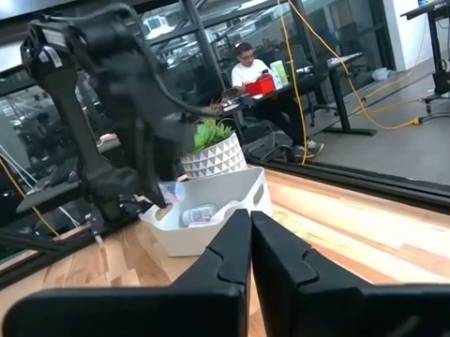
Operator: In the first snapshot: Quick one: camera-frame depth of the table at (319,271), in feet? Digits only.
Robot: 0.2
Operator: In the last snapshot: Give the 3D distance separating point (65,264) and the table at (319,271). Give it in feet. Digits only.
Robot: 2.4
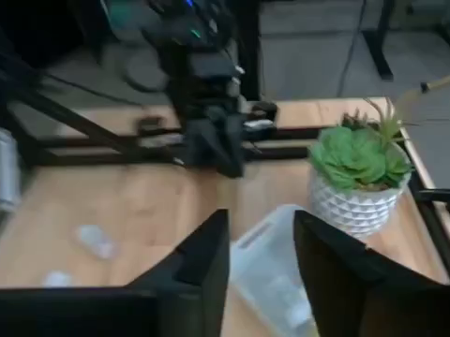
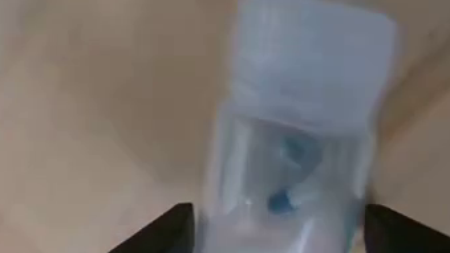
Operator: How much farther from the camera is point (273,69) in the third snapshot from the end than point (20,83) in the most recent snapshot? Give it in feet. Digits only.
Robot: 9.0
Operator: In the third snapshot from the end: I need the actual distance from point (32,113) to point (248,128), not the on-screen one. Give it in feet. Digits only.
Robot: 7.2
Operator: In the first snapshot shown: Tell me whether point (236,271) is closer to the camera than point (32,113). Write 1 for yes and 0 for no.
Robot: 1
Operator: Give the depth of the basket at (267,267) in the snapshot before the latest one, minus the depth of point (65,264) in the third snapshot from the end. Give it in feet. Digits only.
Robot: -0.7
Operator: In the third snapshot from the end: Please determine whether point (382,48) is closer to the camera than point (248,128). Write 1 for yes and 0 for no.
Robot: 0
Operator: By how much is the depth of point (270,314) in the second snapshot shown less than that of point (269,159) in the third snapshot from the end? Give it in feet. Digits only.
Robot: 1.2
